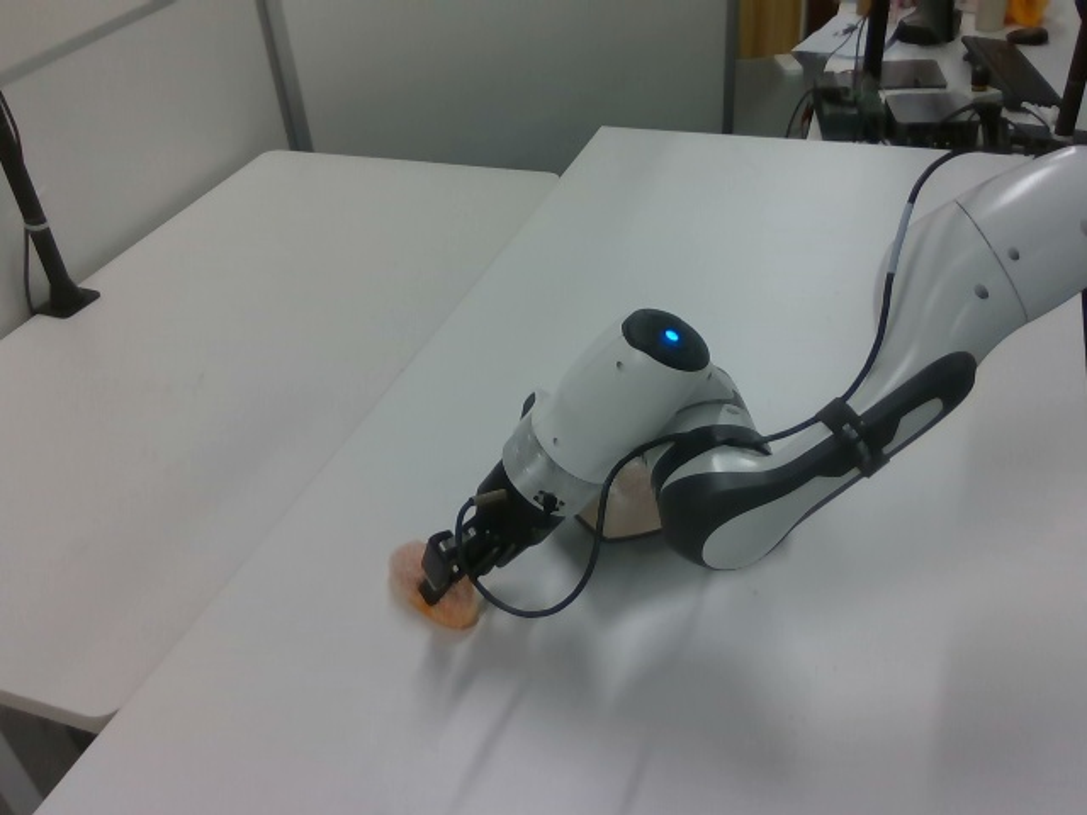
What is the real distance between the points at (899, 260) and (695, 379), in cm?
17.7
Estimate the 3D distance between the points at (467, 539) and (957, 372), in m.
0.411
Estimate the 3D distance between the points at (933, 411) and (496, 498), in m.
0.348
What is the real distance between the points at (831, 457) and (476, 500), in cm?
29.9
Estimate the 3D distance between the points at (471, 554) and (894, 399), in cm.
37.3
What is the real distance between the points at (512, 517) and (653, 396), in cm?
17.3
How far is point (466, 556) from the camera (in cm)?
90.2
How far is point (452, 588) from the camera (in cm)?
98.5
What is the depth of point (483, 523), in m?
0.873
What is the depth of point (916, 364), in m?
0.743
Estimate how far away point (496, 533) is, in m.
0.870
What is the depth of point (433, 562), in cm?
88.6
